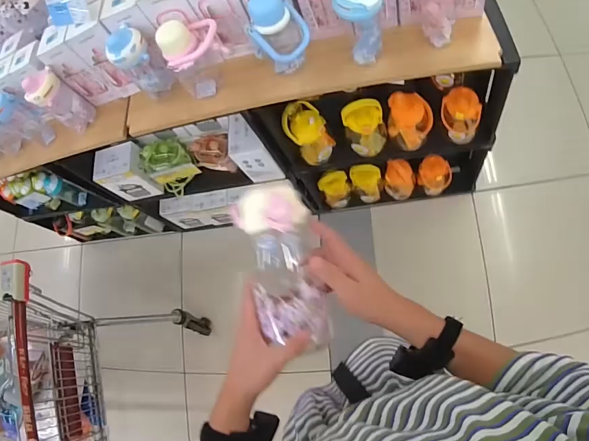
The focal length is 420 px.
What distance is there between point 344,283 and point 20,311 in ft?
2.15

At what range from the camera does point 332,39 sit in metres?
0.83

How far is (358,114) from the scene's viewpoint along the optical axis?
103.5 cm

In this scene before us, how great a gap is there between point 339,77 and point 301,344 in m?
0.64

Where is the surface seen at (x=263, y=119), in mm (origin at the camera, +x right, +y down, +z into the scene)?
(-74, -232, 953)

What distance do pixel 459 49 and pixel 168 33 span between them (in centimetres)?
59.9

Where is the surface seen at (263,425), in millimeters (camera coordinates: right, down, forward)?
(-40, 252, 472)

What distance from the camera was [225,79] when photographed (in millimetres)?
858

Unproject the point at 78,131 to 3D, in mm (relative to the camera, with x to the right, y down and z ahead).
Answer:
(-563, -222, 974)

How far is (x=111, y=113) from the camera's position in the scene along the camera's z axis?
95.9 cm

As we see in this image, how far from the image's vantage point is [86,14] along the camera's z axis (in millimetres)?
727

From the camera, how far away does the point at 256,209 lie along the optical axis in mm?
471

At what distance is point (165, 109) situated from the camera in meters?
0.91

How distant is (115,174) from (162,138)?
18.2 centimetres

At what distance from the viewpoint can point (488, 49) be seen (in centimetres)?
76.8

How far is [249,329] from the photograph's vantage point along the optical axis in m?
0.48
